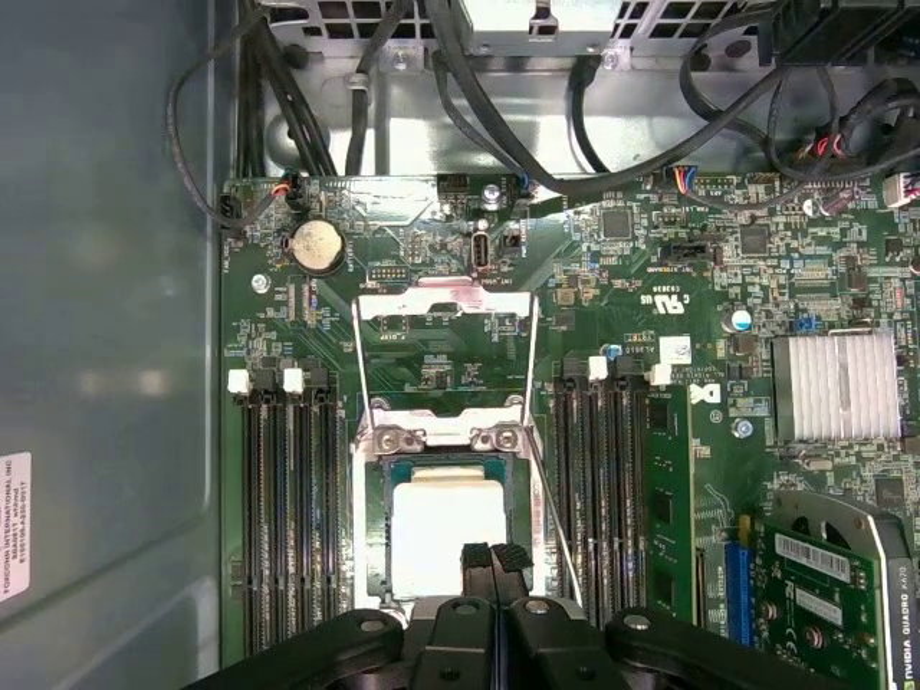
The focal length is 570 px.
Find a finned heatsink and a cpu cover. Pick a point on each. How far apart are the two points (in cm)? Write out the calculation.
Finned heatsink: at (841, 381), depth: about 22.5 cm
Cpu cover: at (447, 430), depth: about 22.5 cm
Gap in the image plane: about 15.8 cm
Depth gap = 22.5 - 22.5 = 0.0 cm
Distance = sqrt(gap in the image plane^2 + depth gap^2) = sqrt(15.8^2 + 0.0^2) = 15.8 cm
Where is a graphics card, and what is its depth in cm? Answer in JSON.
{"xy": [834, 603], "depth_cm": 17.4}
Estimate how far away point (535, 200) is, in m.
0.236
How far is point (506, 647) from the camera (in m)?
0.110
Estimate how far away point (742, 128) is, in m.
0.233
